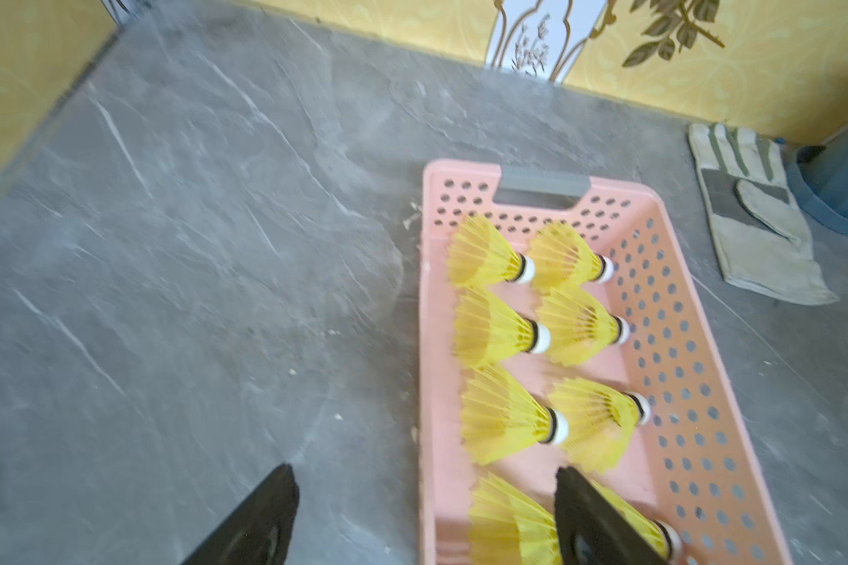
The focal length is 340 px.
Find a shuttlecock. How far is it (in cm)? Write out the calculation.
Location: (485, 262)
Edge pixels: (487, 219), (492, 283)
Apparent span = sqrt((492 - 487)**2 + (283 - 219)**2) = 64 px
Physical span ~ 5.2 cm
Distance from the camera = focal length * physical span / apparent span = 340 * 5.2 / 64 = 27.6 cm
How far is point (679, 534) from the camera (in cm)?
24.7
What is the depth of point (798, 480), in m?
0.30
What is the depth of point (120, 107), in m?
0.34
